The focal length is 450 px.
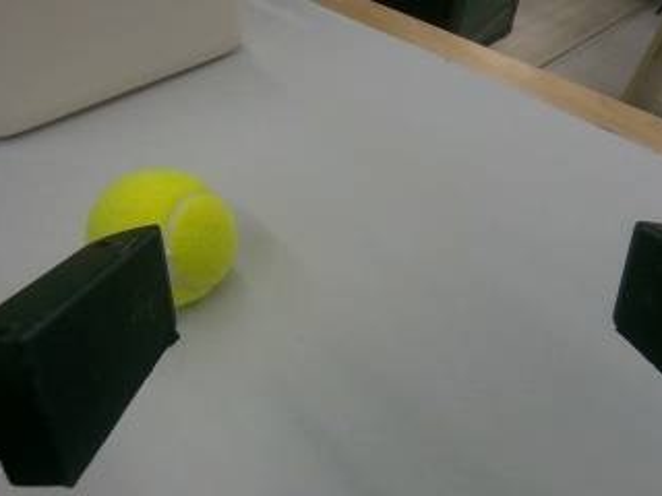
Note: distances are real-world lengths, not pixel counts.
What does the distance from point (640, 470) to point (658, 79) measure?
161.9cm

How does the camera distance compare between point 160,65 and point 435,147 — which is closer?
point 435,147

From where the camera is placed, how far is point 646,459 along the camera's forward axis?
0.180 metres

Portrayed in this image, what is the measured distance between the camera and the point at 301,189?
0.298 metres

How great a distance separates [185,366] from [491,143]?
0.263 m

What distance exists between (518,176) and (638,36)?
2.397 meters

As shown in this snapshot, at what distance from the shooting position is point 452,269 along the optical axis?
25.2 cm

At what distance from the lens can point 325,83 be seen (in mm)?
390

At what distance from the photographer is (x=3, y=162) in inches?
12.34

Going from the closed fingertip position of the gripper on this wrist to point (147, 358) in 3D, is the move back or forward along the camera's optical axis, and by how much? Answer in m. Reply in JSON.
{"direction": "back", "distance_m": 0.029}

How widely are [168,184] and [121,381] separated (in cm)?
14.2

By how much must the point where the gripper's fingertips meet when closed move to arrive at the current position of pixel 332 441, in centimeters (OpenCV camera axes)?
(-1.6, 7.5, 7.8)

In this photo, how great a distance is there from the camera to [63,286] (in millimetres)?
69

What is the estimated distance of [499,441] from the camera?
18.8cm

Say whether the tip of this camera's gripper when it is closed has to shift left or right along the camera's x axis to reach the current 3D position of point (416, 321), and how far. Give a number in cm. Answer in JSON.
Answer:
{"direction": "right", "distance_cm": 2.8}

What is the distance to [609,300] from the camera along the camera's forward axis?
0.236 m

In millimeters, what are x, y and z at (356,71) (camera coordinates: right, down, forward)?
(24, -160, 406)

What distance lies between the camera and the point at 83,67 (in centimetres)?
32.9

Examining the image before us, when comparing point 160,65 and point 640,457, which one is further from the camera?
point 160,65

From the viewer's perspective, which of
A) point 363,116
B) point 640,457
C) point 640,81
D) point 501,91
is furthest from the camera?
point 640,81

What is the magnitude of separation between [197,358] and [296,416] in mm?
56

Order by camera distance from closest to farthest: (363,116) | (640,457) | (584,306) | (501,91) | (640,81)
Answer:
1. (640,457)
2. (584,306)
3. (363,116)
4. (501,91)
5. (640,81)

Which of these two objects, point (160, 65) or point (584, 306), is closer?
point (584, 306)

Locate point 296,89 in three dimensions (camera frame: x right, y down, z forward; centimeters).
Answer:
(-2.8, -13.4, 38.2)

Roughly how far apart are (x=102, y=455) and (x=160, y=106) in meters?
0.265

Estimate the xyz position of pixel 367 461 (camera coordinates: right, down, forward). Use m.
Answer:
(0.015, 0.088, 0.184)

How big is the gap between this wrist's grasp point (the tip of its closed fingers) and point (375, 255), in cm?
14.8
